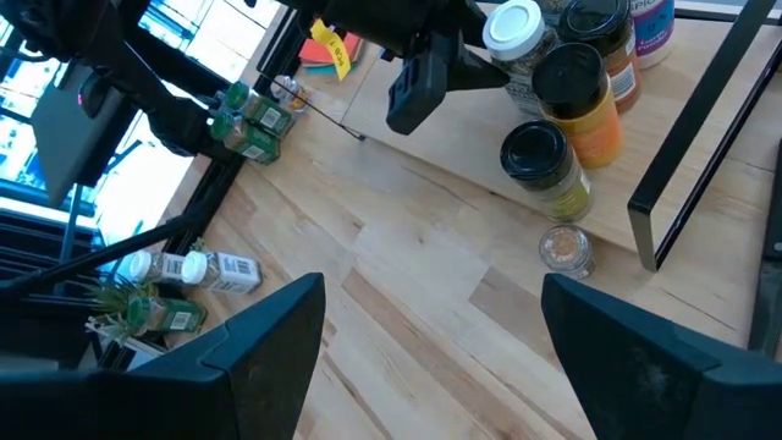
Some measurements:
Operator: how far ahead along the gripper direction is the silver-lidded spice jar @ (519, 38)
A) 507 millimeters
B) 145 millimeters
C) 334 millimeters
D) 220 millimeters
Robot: D
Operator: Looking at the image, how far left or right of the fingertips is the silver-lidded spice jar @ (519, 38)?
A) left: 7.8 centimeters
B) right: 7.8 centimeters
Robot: B
